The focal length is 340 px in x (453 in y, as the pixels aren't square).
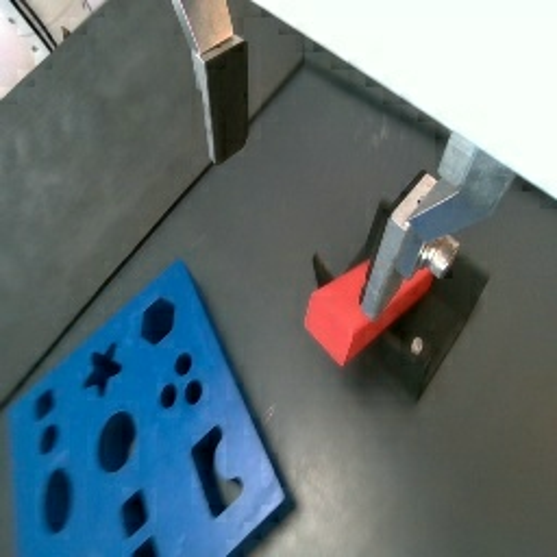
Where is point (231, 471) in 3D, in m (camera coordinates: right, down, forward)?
(-0.034, 0.121, 0.288)

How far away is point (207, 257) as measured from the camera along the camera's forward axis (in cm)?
45.1

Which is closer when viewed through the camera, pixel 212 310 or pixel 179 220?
pixel 212 310

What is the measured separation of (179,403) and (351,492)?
170 mm

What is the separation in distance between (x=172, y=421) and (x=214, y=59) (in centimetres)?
25.2

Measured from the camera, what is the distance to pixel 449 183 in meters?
0.099

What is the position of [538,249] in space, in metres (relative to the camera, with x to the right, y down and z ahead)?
(0.271, -0.024, 0.343)

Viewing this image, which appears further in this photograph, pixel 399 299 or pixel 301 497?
pixel 301 497

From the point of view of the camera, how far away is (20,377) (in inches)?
17.53

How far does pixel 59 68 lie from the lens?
437 millimetres

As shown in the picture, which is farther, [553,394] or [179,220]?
[179,220]

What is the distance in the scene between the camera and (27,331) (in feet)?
1.458

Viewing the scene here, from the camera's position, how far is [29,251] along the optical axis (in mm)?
439

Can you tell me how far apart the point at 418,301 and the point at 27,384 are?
49.3 cm

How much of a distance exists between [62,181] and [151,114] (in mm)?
136

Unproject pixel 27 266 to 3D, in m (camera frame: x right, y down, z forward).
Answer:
(-0.319, -0.014, 0.439)

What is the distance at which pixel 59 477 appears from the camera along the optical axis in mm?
339

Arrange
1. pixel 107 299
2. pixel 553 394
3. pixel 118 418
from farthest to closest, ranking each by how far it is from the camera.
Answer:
pixel 107 299, pixel 118 418, pixel 553 394

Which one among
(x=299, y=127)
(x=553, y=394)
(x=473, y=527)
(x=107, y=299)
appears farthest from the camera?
(x=299, y=127)

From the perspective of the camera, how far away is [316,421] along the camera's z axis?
0.336 meters

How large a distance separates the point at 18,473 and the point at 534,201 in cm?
57.9

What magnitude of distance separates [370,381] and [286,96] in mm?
363

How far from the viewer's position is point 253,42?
0.518m
